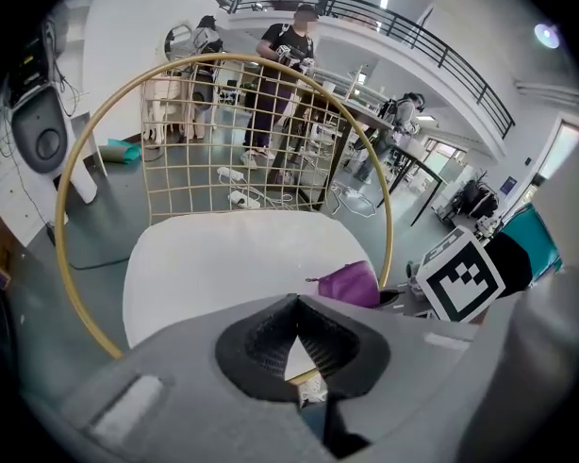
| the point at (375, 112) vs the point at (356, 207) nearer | the point at (356, 207) |
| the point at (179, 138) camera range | 1.32 m |
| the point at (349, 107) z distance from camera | 0.49 m |
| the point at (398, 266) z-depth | 1.00 m |
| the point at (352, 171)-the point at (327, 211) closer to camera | the point at (327, 211) |
